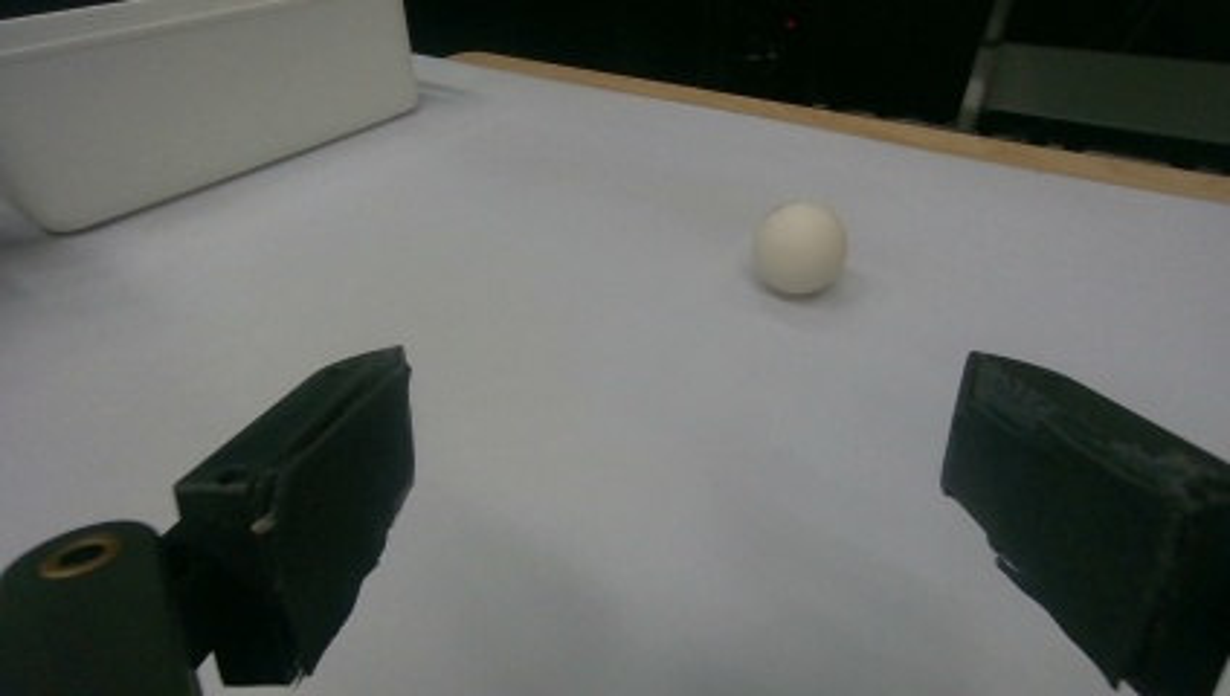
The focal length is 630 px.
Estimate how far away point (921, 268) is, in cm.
30.5
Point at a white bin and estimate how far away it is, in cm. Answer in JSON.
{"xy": [163, 94], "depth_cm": 36.0}
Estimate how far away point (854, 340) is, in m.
0.265
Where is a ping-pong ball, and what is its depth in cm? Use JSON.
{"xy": [802, 236], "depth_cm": 26.4}
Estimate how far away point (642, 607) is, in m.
0.178
